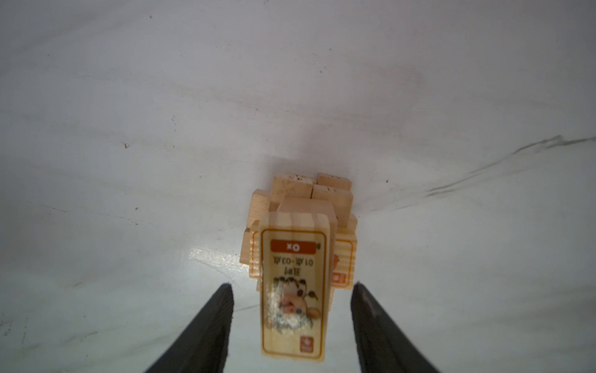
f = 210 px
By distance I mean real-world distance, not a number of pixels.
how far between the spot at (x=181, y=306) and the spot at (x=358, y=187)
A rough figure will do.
I'd say 20 centimeters.

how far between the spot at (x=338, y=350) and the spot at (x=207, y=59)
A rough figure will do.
I'd say 26 centimeters.

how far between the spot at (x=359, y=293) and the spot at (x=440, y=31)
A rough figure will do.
I'd say 17 centimeters.

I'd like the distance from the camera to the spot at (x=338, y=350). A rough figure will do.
19 centimeters or so.

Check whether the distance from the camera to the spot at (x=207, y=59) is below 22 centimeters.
Yes

